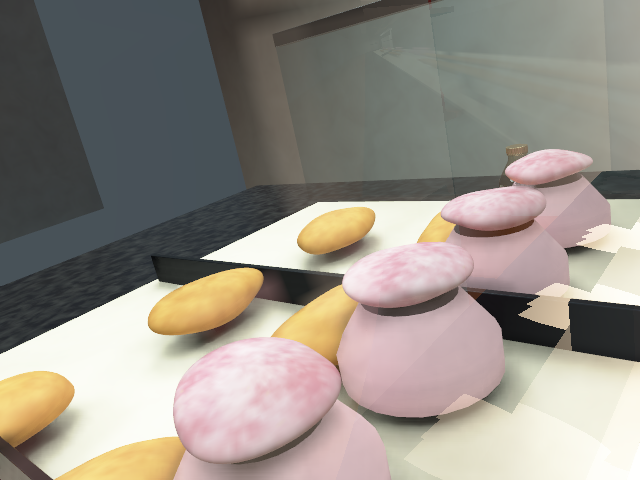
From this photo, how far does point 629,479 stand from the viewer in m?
0.547
